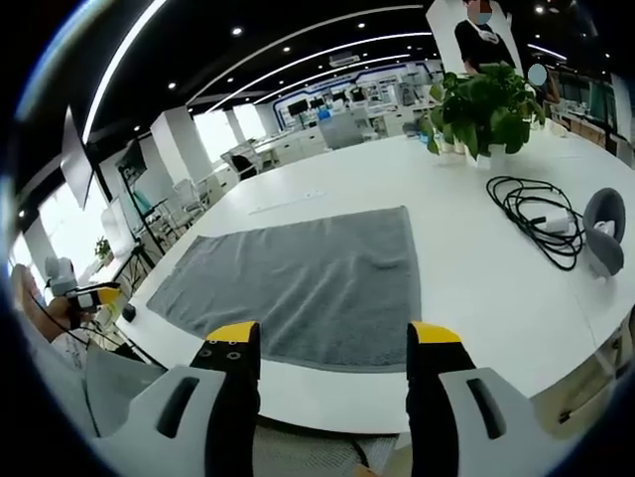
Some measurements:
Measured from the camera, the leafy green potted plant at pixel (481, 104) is 31.1 cm away.
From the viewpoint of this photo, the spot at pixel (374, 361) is 20.2 cm away.
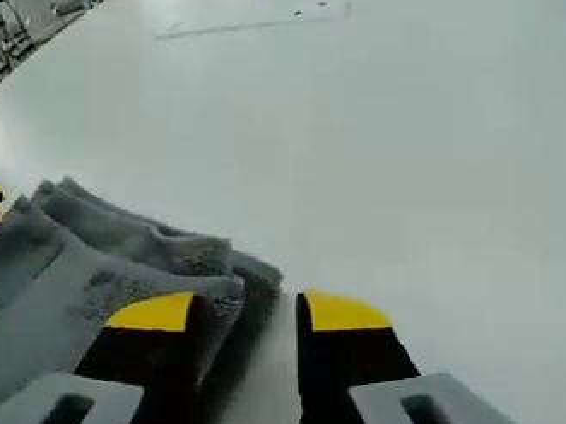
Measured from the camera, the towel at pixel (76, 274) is 17.7 cm away.
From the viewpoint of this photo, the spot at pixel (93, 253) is 18.3 cm away.
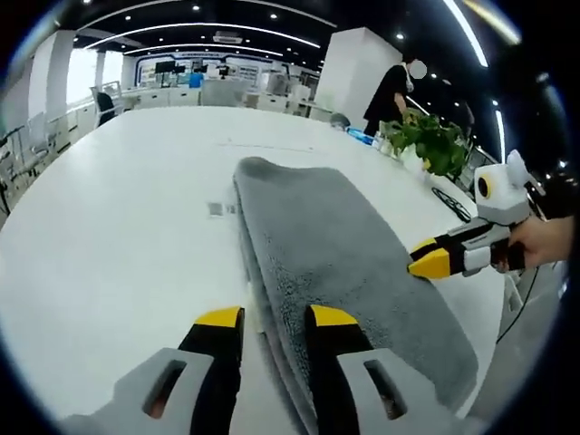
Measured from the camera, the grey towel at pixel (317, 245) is 16.1 cm away.
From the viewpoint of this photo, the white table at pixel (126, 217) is 15.6 cm away.
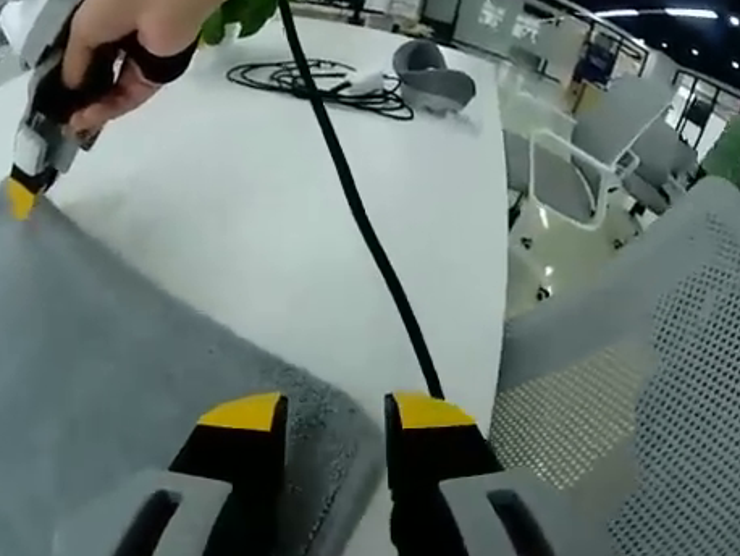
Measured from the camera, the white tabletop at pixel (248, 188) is 25.9 cm away.
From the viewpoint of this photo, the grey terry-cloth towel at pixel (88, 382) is 12.5 cm away.
